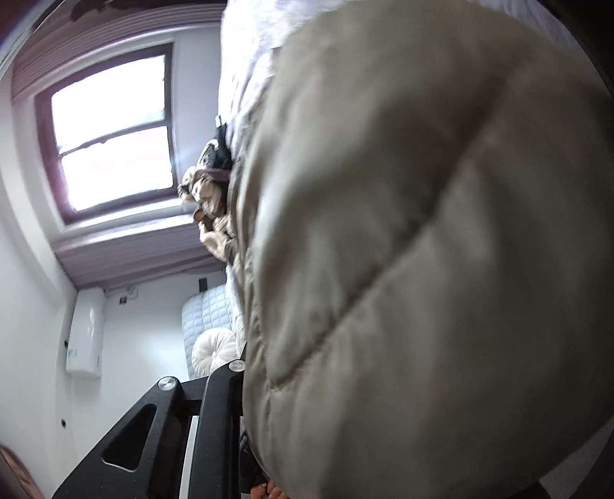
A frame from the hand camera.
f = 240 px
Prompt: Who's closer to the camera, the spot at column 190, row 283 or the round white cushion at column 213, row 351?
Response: Measured from the camera, the closer of the spot at column 190, row 283 and the round white cushion at column 213, row 351 is the round white cushion at column 213, row 351.

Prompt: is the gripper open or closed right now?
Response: Can't tell from this frame, since the tan fabric hides most of the gripper.

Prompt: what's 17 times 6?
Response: 17 times 6 is 102.

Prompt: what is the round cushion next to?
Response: It's next to a pale quilted panel that looks like a headboard.

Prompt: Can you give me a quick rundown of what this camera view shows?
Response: It's a sideways view of a bright room with white walls, a dark-framed window and a white unit mounted on the wall. A large, puffy tan fabric item with stitched seams fills most of the right side, very close to the lens. Black gripper parts show at the bottom, and there's white bedding plus a round cushion further back.

